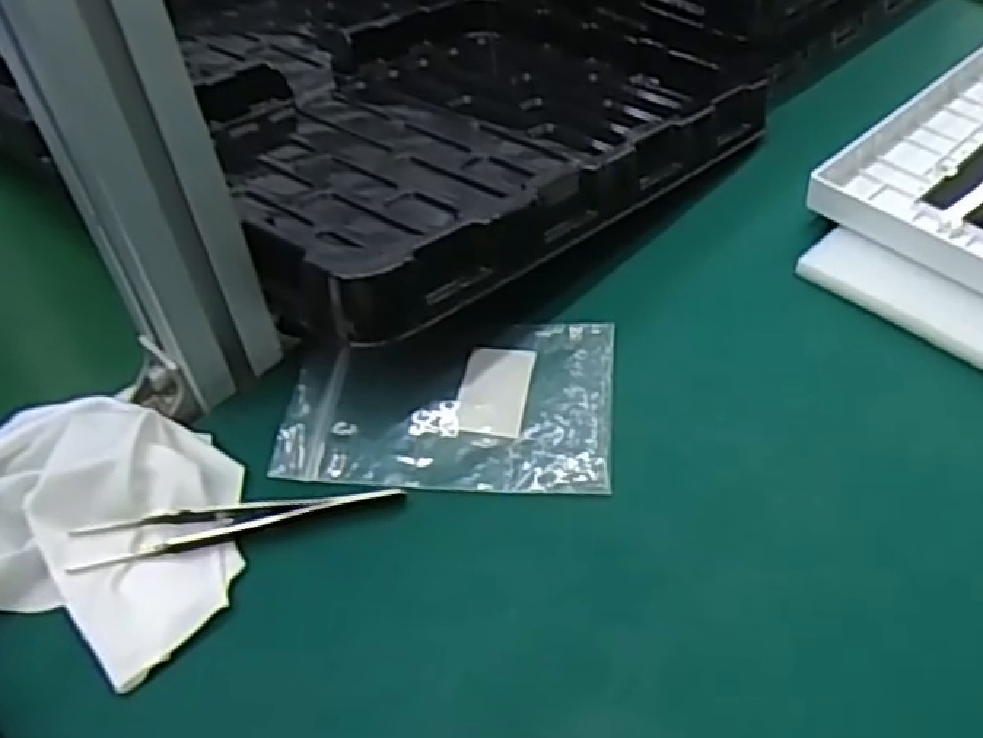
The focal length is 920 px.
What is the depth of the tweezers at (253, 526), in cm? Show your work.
Edge pixels: (67, 573), (399, 488)
Actual size parallel to the image plane ≈ 12.8 cm
Apparent size = √((399 - 67)² + (573 - 488)²) = 343 px
Depth = focal length × actual size / apparent size = 920 × 12.8 / 343 = 34.3 cm
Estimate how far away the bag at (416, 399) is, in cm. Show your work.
Edge pixels: (285, 411), (613, 419)
Actual size parallel to the image plane ≈ 13.9 cm
Apparent size = √((613 - 285)² + (419 - 411)²) = 328 px
Depth = focal length × actual size / apparent size = 920 × 13.9 / 328 = 39.0 cm
